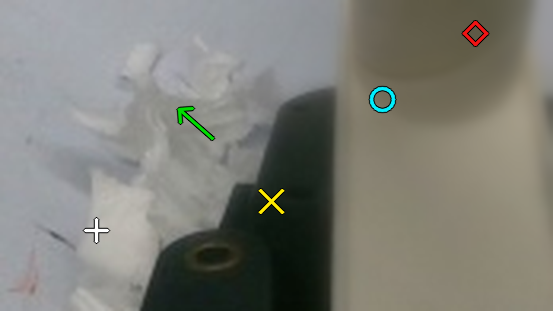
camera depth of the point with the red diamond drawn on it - 8.4 centimeters
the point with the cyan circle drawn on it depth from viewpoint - 9.3 centimeters
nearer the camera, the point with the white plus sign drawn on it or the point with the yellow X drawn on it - the point with the yellow X drawn on it
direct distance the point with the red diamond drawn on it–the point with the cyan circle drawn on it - 1.6 centimeters
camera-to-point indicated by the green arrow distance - 19.2 centimeters
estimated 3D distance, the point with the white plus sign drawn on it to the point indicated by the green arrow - 3.9 centimeters
